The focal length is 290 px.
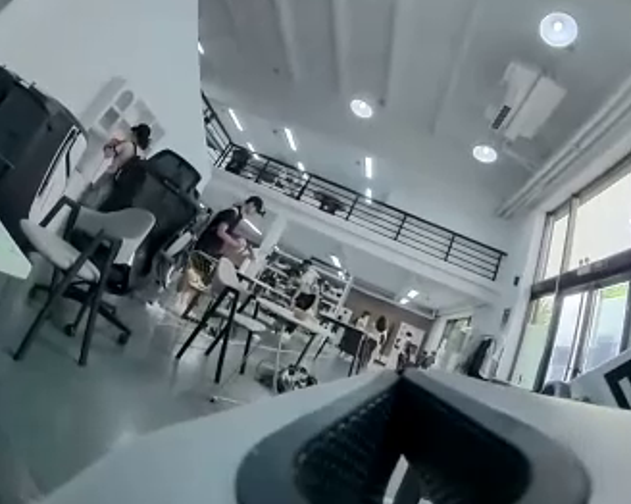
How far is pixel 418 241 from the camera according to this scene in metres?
6.243

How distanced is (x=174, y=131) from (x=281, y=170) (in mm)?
3481

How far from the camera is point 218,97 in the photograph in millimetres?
7703

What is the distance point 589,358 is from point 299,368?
11.549ft

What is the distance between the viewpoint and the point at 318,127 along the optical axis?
686.3 cm

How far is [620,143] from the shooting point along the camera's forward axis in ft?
8.121

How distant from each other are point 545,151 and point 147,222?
20.556ft

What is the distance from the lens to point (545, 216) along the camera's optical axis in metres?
4.807

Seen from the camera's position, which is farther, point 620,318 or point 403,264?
point 403,264

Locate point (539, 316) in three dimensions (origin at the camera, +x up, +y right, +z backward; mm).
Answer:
(-1224, 3783, -4016)

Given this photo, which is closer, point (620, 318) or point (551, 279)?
point (620, 318)

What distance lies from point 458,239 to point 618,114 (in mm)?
4172

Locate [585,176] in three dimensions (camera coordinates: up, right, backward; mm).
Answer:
(1229, 4430, -3381)

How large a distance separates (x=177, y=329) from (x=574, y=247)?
5614 mm

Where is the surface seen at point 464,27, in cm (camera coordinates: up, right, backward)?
(371.7, 226.1, -351.5)

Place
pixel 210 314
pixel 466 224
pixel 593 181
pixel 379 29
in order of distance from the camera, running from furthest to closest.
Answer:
pixel 466 224
pixel 379 29
pixel 593 181
pixel 210 314

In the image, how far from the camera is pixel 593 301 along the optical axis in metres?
2.787

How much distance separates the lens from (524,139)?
447.8 cm

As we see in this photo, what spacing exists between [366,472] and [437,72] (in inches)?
244.08

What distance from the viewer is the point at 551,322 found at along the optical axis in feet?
11.535

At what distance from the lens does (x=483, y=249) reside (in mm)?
5864

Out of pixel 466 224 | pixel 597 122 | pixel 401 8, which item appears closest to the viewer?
pixel 597 122

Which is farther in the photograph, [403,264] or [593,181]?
[403,264]
